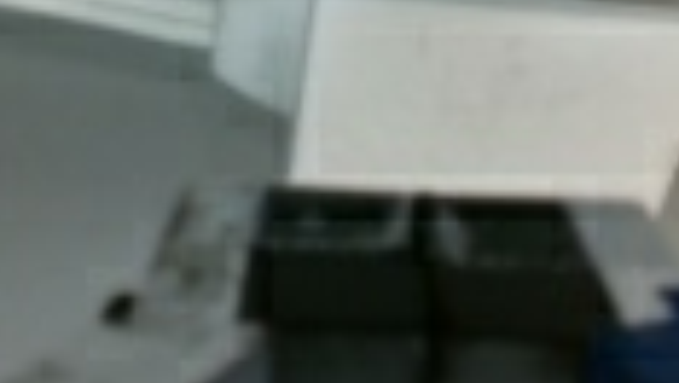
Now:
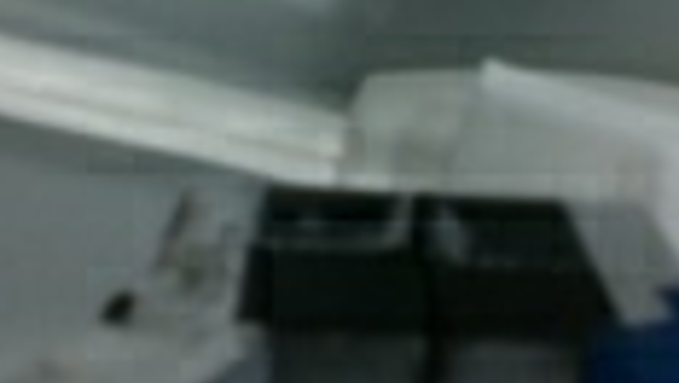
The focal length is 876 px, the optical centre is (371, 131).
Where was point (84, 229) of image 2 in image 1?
[43, 91]
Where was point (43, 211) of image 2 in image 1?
[11, 78]
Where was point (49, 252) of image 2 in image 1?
[18, 111]
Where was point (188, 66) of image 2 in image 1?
out of view
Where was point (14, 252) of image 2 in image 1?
out of view
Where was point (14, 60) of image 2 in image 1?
out of view
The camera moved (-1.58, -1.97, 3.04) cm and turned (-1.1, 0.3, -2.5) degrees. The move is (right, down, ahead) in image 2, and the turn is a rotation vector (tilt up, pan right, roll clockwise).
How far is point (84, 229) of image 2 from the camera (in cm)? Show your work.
Match in image 1: (43, 91)
Lens distortion: small
Corrected for the turn = (43, 91) rotated by (1.1, -0.3, 2.5) degrees = (40, 60)
Parallax in y = 60 - 229 = -169 px
Pixels from centre = 60 - 131 = -71 px
Depth = (focal length * move down - pixels from centre * move ahead) / parallax = (876 * (-1.97) - (-71) * 3.04) / (-169) = (-1725.72 - (-215.84)) / (-169) = -1509.88 / (-169) = 8.9 cm
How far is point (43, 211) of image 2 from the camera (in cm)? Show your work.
Match in image 1: (11, 78)
Lens distortion: small
Corrected for the turn = (11, 78) rotated by (1.1, -0.3, 2.5) degrees = (8, 45)
Parallax in y = 45 - 211 = -166 px
Pixels from centre = 45 - 131 = -86 px
Depth = (focal length * move down - pixels from centre * move ahead) / parallax = (876 * (-1.97) - (-86) * 3.04) / (-166) = (-1725.72 - (-261.44)) / (-166) = -1464.28 / (-166) = 8.8 cm
